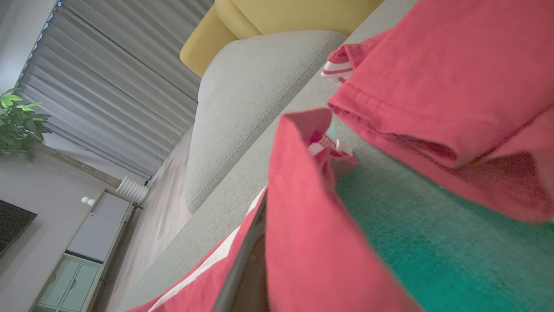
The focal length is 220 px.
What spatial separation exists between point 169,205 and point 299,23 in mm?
1855

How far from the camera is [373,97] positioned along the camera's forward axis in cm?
13.6

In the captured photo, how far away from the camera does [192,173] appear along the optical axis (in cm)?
58.3

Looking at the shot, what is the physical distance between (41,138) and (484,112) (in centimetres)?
371.4

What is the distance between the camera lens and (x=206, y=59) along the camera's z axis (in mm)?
2463

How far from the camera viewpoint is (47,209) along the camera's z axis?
7.349 ft

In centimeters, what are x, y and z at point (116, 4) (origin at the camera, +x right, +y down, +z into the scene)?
(-193.8, -182.4, 274.7)

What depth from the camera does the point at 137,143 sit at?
11.408ft

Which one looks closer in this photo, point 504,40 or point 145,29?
point 504,40

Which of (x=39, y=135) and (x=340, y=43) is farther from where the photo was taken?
(x=39, y=135)

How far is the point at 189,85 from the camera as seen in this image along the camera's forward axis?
10.892ft

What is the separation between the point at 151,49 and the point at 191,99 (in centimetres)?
77.4

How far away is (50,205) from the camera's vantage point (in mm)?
2298

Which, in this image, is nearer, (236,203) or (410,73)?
(410,73)

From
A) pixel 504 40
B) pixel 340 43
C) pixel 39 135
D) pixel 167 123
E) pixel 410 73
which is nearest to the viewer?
pixel 504 40

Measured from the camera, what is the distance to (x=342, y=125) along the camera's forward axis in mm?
187

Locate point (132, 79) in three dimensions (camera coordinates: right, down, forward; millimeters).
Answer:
(-1969, -1044, 3118)

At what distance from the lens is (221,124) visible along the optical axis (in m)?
0.579

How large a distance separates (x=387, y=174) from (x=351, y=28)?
1.473 ft

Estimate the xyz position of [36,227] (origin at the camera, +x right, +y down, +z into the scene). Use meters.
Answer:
(-2.329, 0.687, 2.041)

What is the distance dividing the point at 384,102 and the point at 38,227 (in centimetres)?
314.7

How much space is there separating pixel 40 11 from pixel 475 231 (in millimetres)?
4121

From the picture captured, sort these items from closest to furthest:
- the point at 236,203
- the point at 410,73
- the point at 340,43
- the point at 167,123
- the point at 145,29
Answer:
the point at 410,73
the point at 236,203
the point at 340,43
the point at 145,29
the point at 167,123
